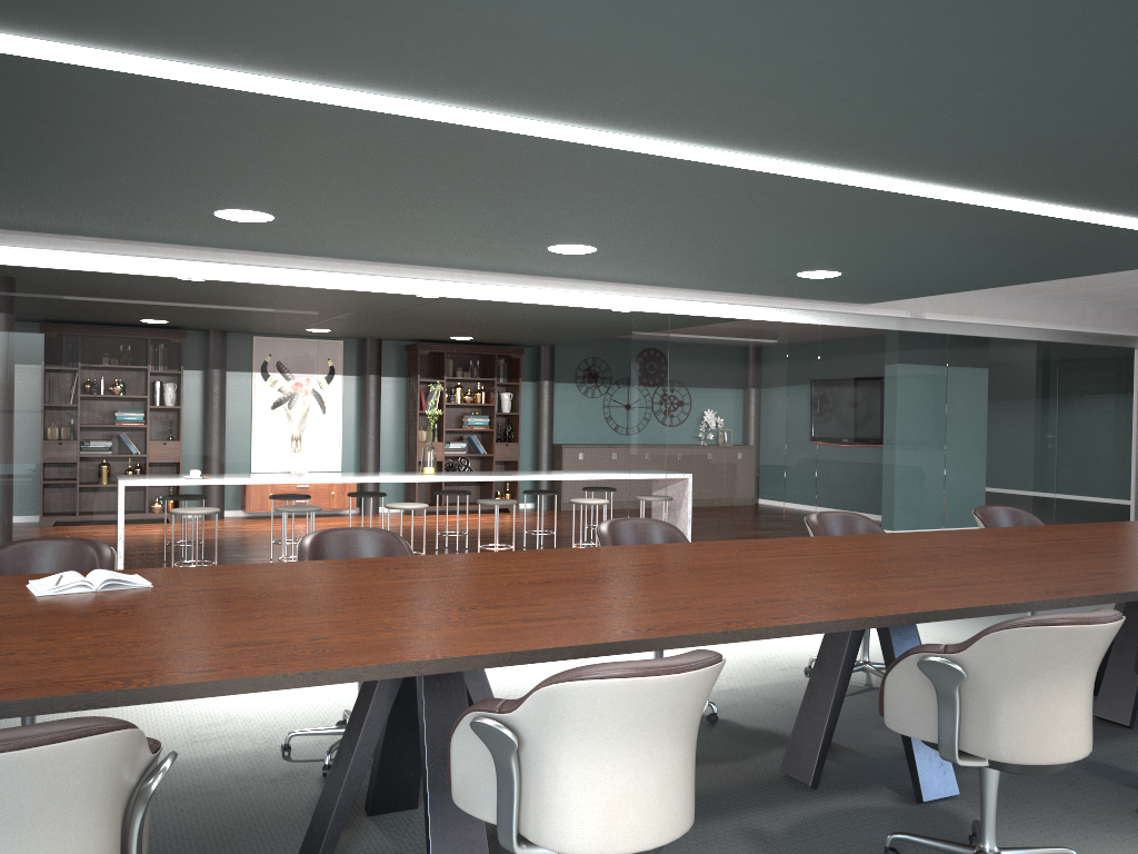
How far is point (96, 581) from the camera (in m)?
2.659
